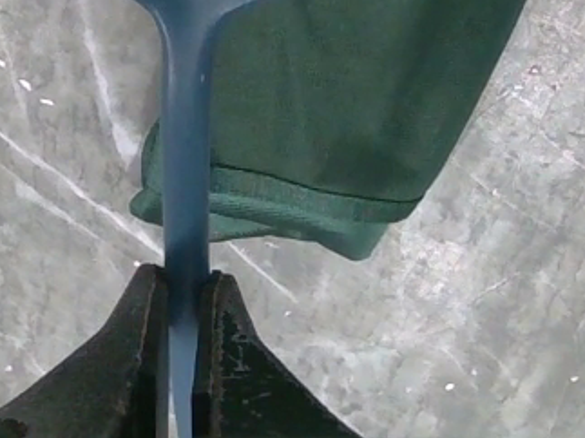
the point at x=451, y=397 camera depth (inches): 12
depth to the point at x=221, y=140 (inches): 9
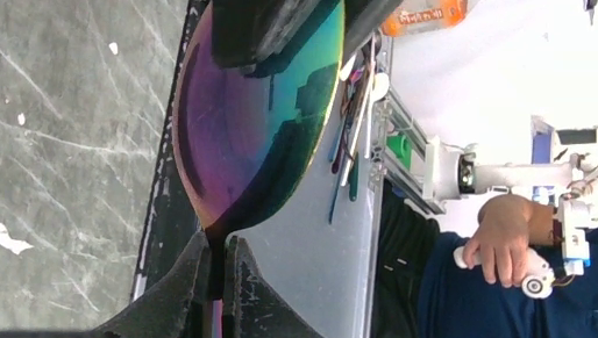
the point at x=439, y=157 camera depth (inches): 44
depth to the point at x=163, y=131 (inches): 18
